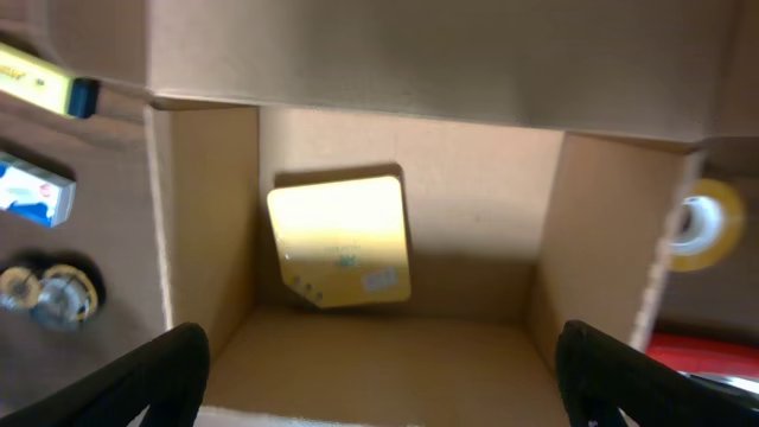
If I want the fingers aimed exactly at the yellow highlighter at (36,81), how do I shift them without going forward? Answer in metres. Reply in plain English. Shift it 0.195 m left and 0.049 m up.
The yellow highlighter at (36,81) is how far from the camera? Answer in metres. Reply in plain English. 0.217 m or so.
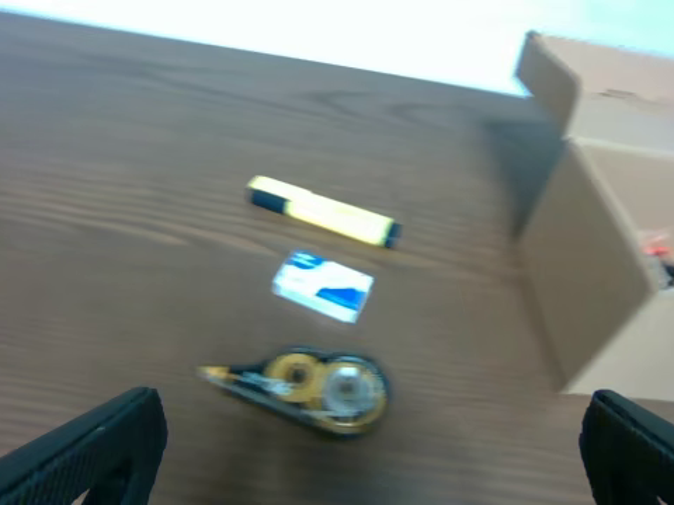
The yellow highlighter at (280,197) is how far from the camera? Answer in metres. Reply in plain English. 0.342 m or so.
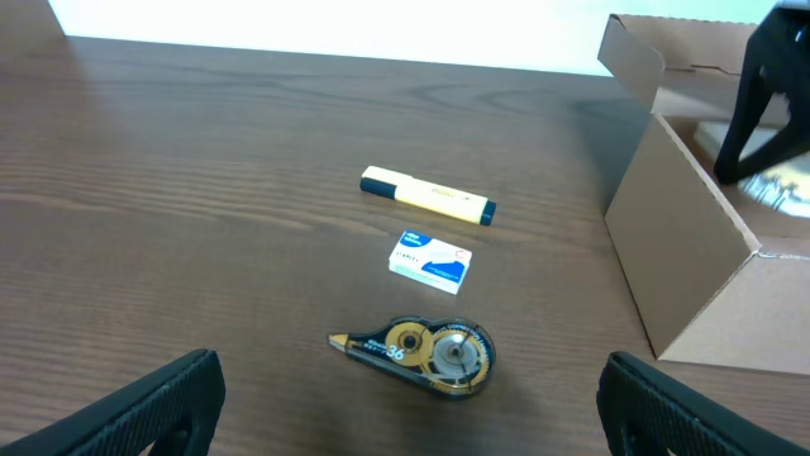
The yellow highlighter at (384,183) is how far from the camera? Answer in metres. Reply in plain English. 0.350 m or so.
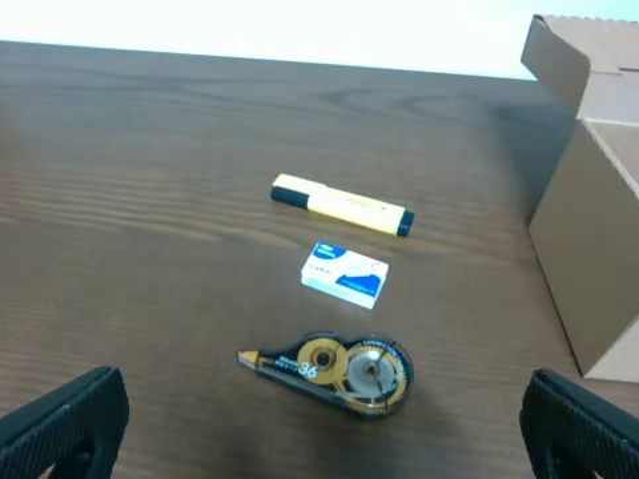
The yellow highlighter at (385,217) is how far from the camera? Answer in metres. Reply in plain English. 0.336 m or so.
